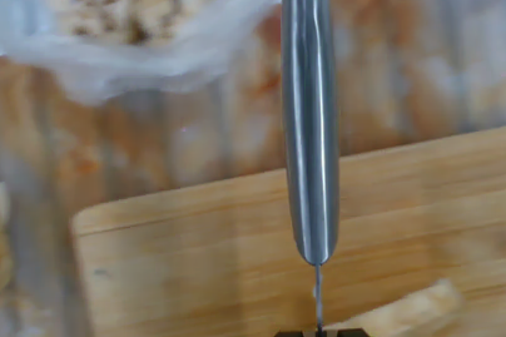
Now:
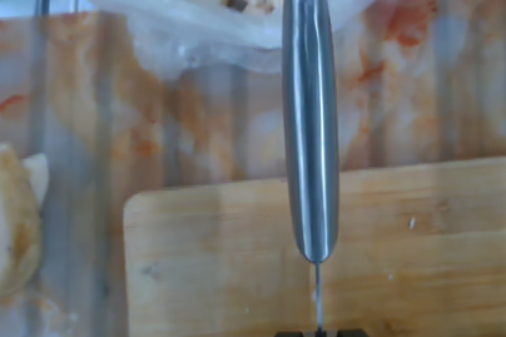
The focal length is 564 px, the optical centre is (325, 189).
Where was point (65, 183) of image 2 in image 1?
[24, 203]
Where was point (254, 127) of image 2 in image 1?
[179, 139]
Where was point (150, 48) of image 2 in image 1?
[76, 83]
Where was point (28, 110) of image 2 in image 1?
out of view
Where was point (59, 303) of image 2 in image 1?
[34, 302]
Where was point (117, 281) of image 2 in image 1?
[78, 282]
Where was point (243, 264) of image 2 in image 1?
[179, 260]
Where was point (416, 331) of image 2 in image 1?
[327, 301]
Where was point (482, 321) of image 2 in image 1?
[381, 288]
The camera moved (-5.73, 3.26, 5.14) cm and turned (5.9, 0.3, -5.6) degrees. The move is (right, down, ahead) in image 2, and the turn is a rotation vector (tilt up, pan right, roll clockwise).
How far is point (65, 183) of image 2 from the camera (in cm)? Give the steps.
In image 1: (24, 203)
Lens distortion: small
Corrected for the turn = (24, 203) rotated by (-5.9, -0.3, 5.6) degrees = (16, 232)
Parallax in x = 16 - 65 = -49 px
Pixels from centre = 16 - 325 = -309 px
Depth = (focal length × move right - pixels from centre × move ahead) / parallax = (564 × (-5.73) - (-309) × 5.14) / (-49) = (-3231.72 - (-1588.26)) / (-49) = -1643.46 / (-49) = 33.5 cm
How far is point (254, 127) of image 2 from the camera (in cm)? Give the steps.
In image 1: (179, 139)
Lens distortion: small
Corrected for the turn = (179, 139) rotated by (-5.9, -0.3, 5.6) degrees = (179, 183)
Parallax in x = 179 - 254 = -75 px
Pixels from centre = 179 - 325 = -146 px
Depth = (focal length × move right - pixels from centre × move ahead) / parallax = (564 × (-5.73) - (-146) × 5.14) / (-75) = (-3231.72 - (-750.44)) / (-75) = -2481.28 / (-75) = 33.1 cm
